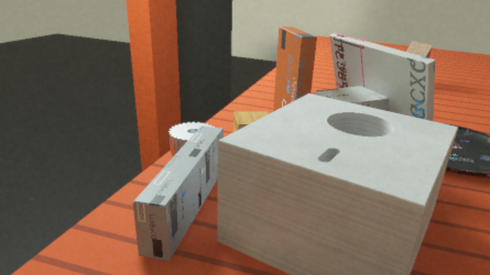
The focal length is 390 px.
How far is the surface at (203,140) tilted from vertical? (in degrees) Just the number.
90
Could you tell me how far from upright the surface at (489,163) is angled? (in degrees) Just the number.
90
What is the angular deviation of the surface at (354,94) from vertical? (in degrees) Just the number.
90
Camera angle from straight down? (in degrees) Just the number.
67
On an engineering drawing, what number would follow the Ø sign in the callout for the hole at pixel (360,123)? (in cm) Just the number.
4.7
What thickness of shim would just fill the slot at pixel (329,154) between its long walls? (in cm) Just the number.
0.8
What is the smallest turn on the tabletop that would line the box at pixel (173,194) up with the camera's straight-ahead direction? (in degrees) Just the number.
12
